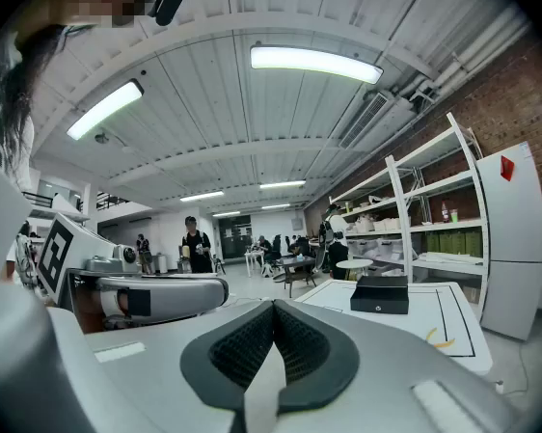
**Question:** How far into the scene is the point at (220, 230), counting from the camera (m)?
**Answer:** 5.54 m from the camera.

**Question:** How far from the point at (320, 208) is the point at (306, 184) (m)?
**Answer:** Looks like 1.16 m.

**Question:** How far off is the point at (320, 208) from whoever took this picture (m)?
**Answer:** It's about 5.36 m away.

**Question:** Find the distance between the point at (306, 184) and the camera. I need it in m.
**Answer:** Roughly 4.85 m from the viewpoint.

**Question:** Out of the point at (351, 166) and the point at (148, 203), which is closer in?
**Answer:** The closer one is the point at (351, 166).

